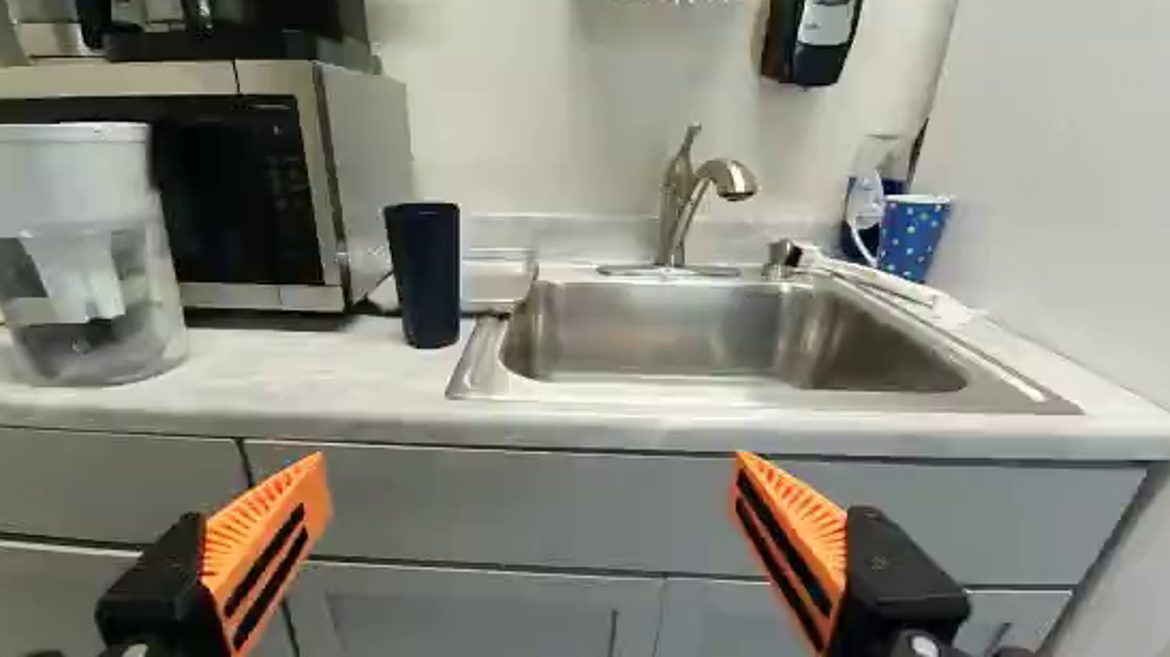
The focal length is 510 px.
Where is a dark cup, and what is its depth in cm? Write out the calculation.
Location: (422, 230)
Endpoints: (421, 204), (421, 347)
Apparent span = 347 - 204 = 143 px
Real span ~ 17.2 cm
Distance from the camera = focal length * real span / apparent span = 510 * 17.2 / 143 = 61.3 cm
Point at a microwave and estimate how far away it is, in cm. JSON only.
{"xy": [279, 155], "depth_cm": 60.0}
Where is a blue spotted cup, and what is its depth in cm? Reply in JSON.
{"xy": [916, 219], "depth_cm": 80.8}
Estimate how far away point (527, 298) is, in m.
0.782
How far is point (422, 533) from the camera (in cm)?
54.0
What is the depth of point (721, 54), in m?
0.886
